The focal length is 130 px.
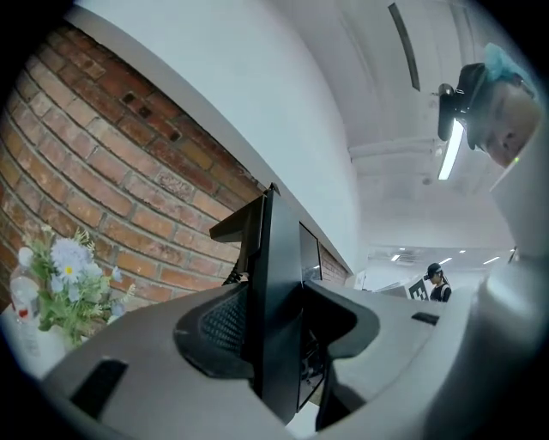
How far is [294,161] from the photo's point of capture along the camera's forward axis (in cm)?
50.1

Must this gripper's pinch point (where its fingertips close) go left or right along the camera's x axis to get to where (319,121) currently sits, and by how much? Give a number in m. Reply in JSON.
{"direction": "right", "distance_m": 0.296}

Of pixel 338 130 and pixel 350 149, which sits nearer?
pixel 338 130

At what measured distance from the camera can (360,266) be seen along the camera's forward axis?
2530 mm

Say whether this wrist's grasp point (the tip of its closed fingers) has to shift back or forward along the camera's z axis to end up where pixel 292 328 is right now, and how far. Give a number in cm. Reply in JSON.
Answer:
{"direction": "back", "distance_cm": 3.3}

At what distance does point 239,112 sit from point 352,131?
185.9 cm

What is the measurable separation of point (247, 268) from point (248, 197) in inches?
17.53

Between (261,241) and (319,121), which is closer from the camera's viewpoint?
(261,241)

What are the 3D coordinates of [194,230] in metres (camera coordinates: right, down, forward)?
(-0.244, 0.034, 0.353)

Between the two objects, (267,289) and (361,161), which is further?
(361,161)

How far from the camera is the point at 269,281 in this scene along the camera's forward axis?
80mm

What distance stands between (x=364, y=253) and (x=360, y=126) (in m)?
2.67

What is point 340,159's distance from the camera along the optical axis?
1127mm

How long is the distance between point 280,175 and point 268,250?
15.22 inches

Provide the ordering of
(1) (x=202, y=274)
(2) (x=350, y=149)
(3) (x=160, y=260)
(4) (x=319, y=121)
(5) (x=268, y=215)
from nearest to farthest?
(5) (x=268, y=215) < (3) (x=160, y=260) < (1) (x=202, y=274) < (4) (x=319, y=121) < (2) (x=350, y=149)

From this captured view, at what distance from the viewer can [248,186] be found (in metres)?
0.51

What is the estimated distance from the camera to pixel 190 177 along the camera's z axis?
337 mm

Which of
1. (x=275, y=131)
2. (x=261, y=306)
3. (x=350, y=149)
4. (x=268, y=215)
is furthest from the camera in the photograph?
(x=350, y=149)

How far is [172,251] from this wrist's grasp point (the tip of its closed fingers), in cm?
35.4

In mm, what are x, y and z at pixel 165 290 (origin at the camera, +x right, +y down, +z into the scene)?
(-310, 203, 276)

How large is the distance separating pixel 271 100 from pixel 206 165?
0.34 metres

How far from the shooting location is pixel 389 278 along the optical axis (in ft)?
10.79

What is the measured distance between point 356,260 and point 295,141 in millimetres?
2585

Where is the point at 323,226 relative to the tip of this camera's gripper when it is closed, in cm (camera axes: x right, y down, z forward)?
(28.4, -1.1, 64.5)

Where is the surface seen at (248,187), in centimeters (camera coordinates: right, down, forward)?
(-10.9, -12.7, 50.6)

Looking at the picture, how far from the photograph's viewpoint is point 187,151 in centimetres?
32.3

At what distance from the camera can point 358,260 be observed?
256.0cm
